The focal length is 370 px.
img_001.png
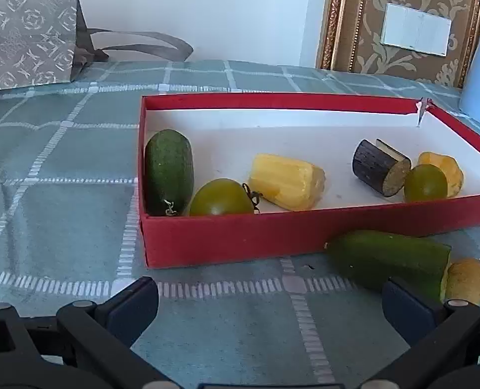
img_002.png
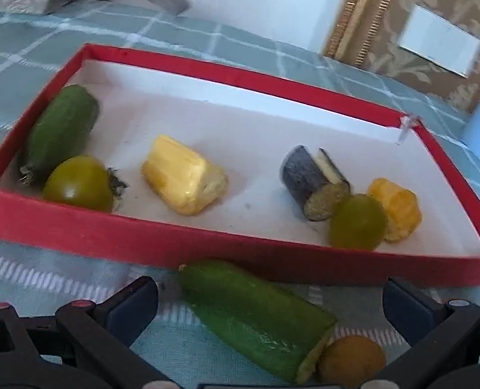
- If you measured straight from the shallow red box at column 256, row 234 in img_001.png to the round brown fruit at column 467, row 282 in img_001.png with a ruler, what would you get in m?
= 0.119
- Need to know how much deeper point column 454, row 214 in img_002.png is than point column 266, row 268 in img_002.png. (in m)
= 0.095
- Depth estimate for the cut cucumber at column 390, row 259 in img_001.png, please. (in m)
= 0.176
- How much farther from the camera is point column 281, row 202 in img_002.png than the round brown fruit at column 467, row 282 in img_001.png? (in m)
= 0.064
